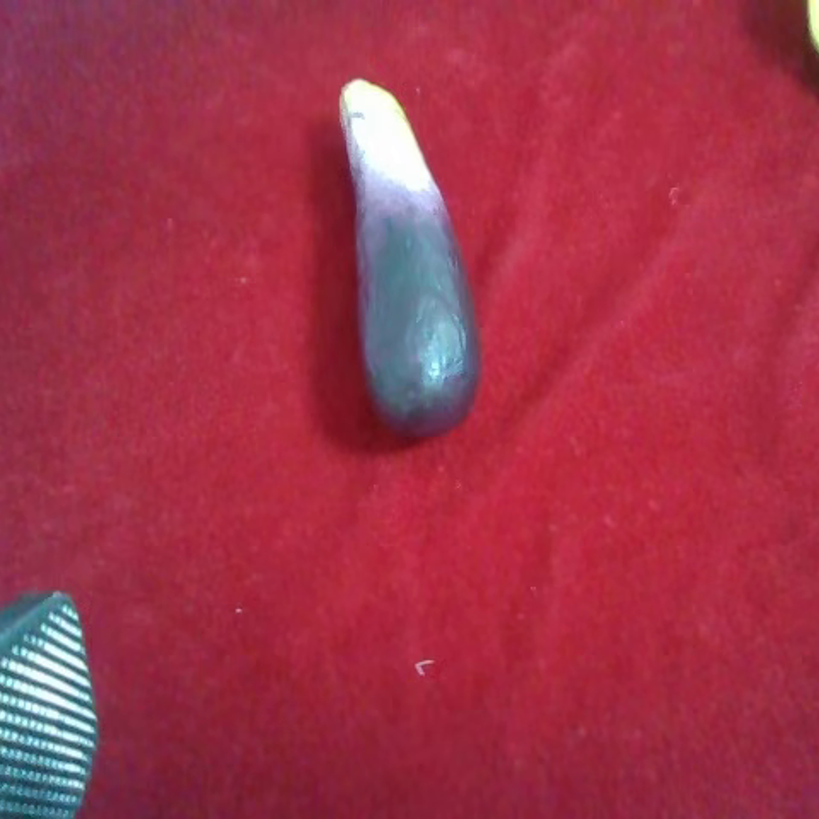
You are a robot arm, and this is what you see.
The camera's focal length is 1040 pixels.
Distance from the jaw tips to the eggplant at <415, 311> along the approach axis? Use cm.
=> 24.2 cm
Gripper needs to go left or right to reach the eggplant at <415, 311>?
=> Left
